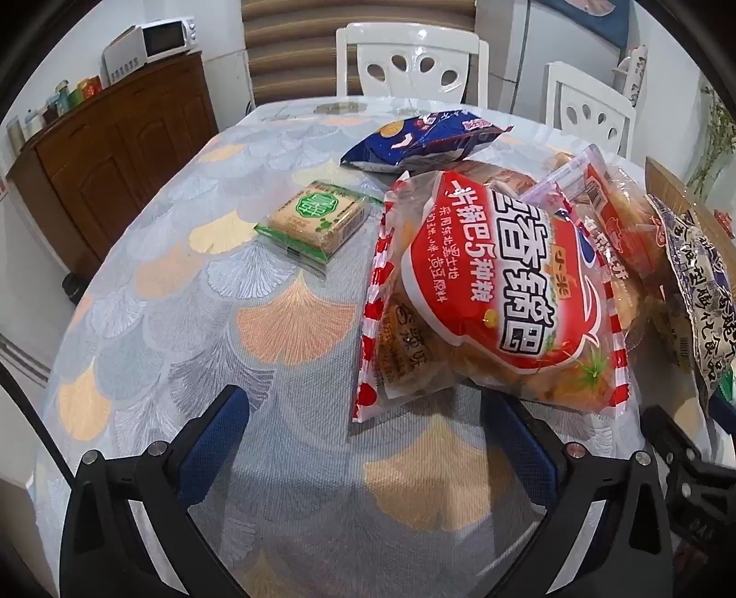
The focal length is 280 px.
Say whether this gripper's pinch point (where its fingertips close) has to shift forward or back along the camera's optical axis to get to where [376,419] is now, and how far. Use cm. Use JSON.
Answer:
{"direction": "back", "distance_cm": 2.8}

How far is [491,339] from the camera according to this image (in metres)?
0.07

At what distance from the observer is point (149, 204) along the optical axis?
7.89 inches

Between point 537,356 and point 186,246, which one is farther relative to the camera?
point 186,246

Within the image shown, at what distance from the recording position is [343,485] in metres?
0.09

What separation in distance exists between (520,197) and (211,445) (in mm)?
183

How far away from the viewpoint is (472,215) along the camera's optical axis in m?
0.08

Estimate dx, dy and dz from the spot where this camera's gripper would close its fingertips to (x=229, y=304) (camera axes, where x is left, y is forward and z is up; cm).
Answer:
(6.9, 0.3, 3.6)

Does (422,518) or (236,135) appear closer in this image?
(422,518)

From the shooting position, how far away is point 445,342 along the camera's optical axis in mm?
77

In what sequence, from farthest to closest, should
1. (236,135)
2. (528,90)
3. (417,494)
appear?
(528,90), (236,135), (417,494)

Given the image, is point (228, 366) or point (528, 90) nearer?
point (228, 366)

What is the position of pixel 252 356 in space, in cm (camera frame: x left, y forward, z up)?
(5.0, 11.8, -2.2)

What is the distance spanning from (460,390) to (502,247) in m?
0.06

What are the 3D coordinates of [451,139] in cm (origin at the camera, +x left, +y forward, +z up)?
(-5.4, 14.8, 10.5)

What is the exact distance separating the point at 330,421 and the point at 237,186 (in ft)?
0.65

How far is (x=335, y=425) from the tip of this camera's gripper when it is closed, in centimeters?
3.3

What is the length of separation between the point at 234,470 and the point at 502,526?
0.347 ft

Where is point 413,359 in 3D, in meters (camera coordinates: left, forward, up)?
(-0.015, 0.086, -0.016)

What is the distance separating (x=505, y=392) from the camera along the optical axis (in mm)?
91

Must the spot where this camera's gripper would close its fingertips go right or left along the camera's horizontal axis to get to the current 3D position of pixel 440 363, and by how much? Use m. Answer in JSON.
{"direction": "right", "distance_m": 0.023}

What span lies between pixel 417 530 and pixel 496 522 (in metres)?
0.03

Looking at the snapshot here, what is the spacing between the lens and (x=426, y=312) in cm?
7.7

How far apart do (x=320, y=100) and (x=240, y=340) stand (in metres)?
0.48

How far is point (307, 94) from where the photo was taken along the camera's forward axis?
1319mm

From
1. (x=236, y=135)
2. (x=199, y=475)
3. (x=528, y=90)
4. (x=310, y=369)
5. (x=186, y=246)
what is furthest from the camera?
(x=528, y=90)

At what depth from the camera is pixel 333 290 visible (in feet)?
0.45
